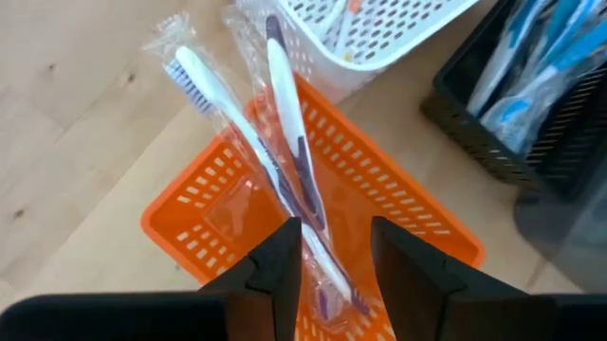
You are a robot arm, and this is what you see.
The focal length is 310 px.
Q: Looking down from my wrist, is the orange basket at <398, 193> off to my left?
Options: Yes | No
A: No
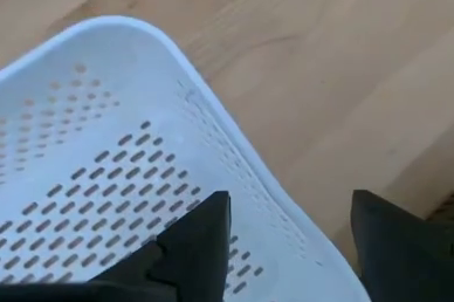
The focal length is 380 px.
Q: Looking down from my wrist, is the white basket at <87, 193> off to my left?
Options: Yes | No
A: Yes
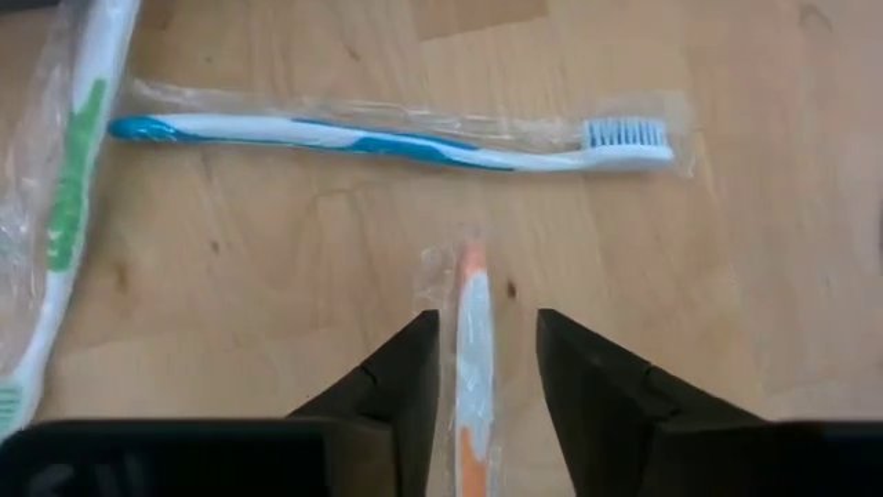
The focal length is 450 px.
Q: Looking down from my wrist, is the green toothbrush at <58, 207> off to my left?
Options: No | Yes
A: Yes
